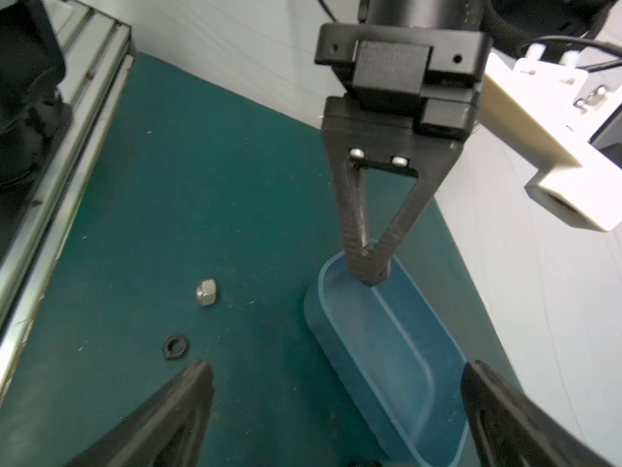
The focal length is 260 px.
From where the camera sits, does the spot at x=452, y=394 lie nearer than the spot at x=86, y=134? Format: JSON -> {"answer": false}
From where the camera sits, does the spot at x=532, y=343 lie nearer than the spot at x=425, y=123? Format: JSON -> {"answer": false}
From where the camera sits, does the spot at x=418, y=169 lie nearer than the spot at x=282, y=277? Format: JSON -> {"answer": true}
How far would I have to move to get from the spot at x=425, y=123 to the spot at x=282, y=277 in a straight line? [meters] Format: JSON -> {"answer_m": 0.290}
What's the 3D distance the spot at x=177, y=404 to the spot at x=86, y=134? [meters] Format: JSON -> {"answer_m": 0.365}
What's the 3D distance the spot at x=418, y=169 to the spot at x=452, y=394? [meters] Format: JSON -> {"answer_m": 0.392}
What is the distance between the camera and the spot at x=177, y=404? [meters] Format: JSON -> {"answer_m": 0.080}
